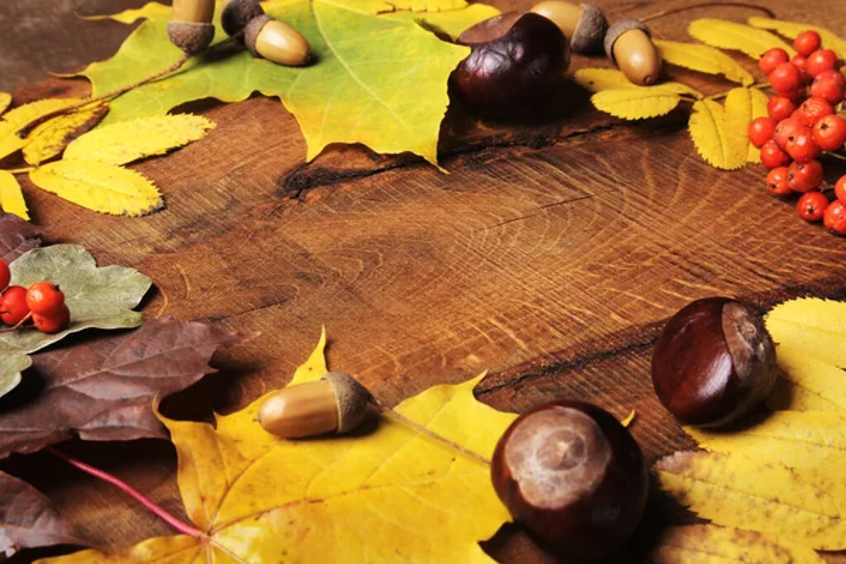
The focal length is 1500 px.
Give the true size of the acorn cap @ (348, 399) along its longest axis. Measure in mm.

12mm.

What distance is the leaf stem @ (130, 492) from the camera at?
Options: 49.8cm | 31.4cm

31.4cm

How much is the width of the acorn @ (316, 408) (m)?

0.011m.

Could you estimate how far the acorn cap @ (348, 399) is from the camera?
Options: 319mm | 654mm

319mm

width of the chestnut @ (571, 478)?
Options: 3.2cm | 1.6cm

3.2cm

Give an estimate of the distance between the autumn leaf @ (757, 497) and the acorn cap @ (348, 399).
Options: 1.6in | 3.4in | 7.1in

3.4in

